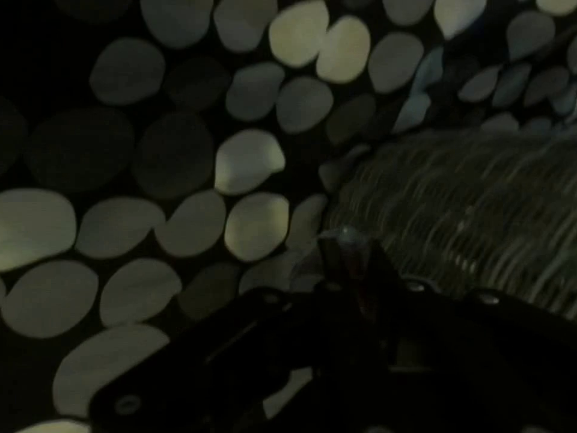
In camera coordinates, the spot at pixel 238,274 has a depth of 33.7 cm.
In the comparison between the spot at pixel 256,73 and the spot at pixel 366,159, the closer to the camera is the spot at pixel 256,73.
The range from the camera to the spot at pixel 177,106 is 24.9 cm.
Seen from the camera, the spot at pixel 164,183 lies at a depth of 26.8 cm.
